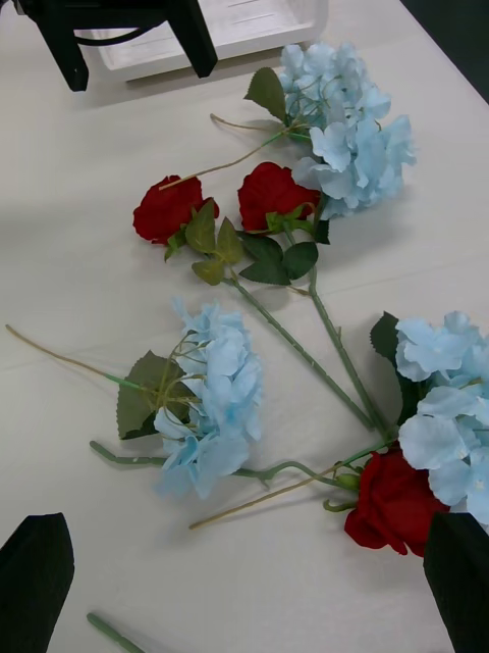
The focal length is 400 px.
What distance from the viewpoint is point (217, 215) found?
0.47 metres

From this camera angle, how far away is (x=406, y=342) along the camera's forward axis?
11.57 inches

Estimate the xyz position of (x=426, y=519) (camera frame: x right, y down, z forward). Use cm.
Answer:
(12.6, 12.9, 26.7)

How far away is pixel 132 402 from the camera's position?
1.224 ft

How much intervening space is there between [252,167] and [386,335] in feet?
0.99

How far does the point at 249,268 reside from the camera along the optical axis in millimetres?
414

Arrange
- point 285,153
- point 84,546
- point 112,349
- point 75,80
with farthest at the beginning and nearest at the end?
point 285,153 > point 112,349 > point 84,546 > point 75,80

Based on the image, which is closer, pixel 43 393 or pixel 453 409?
pixel 453 409

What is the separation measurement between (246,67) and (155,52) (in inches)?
6.48

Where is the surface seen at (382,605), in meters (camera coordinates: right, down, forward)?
(0.106, 0.206, 0.294)

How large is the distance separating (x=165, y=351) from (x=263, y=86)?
37.2cm

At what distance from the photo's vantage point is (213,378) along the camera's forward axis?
0.30 meters

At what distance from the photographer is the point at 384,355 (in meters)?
0.33

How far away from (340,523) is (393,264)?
0.27 metres

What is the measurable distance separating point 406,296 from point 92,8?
358 millimetres

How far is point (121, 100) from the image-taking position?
0.63m

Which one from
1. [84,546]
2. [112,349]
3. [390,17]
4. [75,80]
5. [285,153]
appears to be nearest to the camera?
[75,80]

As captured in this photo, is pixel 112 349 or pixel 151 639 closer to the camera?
pixel 151 639

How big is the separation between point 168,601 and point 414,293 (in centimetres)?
35.9

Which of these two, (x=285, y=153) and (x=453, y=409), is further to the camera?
(x=285, y=153)

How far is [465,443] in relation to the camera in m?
0.25

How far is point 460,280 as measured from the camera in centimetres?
41.6

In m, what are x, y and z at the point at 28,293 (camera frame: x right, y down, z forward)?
(-0.246, -0.040, 0.464)
